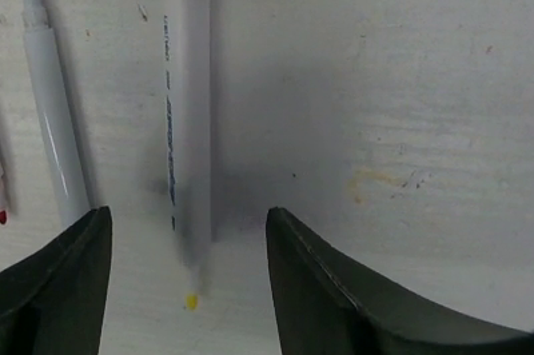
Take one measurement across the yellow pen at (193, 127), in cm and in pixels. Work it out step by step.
True span ≈ 1.3 cm
Edges: (165, 128), (211, 127)
Apparent span = √((211 − 165)² + (128 − 127)²) = 46 px
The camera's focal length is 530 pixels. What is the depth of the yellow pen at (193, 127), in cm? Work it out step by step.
Depth = focal length × true span ÷ apparent span = 530 × 1.3 ÷ 46 = 15.0 cm
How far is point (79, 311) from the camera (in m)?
0.11
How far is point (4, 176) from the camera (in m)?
0.17
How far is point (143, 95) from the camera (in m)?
0.16
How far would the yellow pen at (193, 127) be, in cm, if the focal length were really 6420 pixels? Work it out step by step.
Depth = focal length × true span ÷ apparent span = 6420 × 1.3 ÷ 46 = 181.4 cm
